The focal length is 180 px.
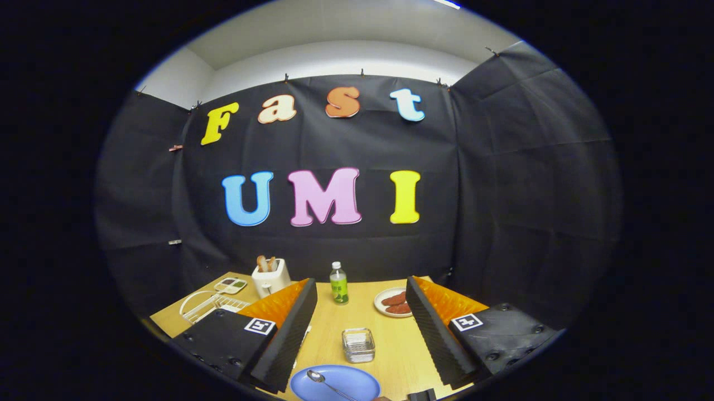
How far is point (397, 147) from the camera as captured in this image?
88.3 cm

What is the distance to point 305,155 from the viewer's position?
2.718 feet

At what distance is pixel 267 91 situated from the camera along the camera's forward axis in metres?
0.778

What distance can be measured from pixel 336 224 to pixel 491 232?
0.763m

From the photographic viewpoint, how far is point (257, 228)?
31.91 inches

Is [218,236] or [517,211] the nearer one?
[517,211]

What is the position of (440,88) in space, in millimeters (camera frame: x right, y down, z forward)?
(531, -930, 898)

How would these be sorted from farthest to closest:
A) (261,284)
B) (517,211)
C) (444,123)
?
1. (444,123)
2. (517,211)
3. (261,284)

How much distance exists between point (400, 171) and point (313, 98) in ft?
2.210

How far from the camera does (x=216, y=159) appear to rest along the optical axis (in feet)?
2.506

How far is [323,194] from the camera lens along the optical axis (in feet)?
2.748

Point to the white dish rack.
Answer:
(208,305)

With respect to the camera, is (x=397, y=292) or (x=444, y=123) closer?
(x=397, y=292)

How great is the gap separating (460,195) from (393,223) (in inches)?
17.41

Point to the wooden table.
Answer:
(391,345)

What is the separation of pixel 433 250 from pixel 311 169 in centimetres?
80.4

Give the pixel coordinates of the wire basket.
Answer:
(358, 345)

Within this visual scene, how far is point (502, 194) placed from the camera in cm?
66.1

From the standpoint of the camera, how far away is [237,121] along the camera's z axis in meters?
0.768

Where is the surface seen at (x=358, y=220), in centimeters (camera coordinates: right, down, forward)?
(-1.8, 6.8, 86.7)

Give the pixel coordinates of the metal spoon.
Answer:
[316, 376]
